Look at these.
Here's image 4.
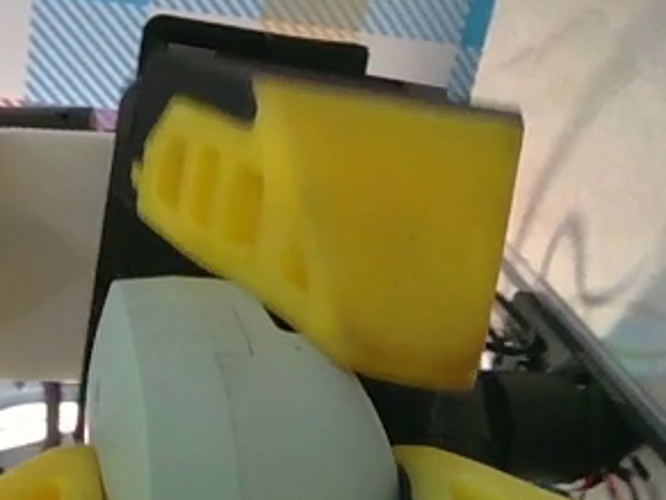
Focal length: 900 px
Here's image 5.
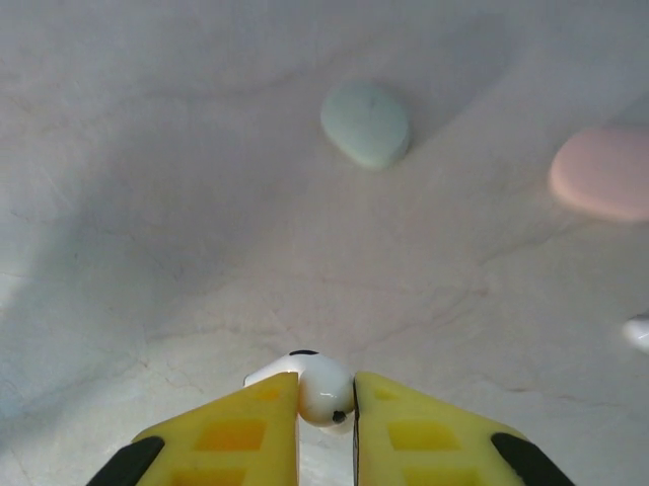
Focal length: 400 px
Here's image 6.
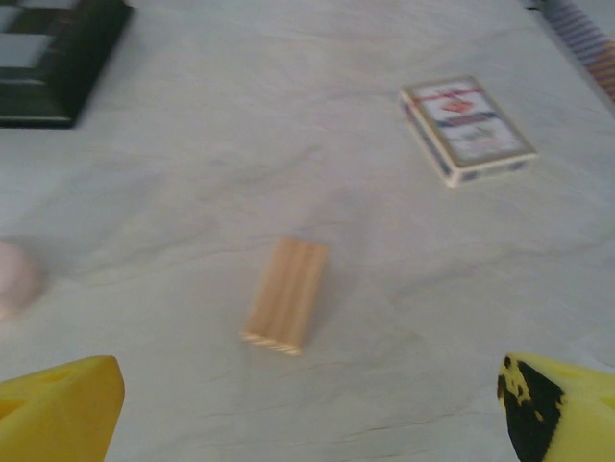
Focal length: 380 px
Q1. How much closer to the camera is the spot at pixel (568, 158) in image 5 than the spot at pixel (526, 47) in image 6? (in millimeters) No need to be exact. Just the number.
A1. 153

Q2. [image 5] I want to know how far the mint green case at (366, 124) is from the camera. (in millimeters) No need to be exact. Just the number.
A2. 238

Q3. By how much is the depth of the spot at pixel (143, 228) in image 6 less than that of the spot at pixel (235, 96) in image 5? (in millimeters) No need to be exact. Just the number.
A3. 67

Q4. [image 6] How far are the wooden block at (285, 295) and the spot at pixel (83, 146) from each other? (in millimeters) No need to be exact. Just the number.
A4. 197

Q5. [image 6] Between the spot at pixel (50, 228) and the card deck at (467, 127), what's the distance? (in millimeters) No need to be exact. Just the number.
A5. 287

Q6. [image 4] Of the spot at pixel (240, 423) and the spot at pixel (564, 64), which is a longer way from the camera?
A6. spot at pixel (564, 64)

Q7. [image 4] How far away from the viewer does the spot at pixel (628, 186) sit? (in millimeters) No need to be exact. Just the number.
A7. 522

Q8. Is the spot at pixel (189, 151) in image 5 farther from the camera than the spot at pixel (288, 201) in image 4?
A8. yes

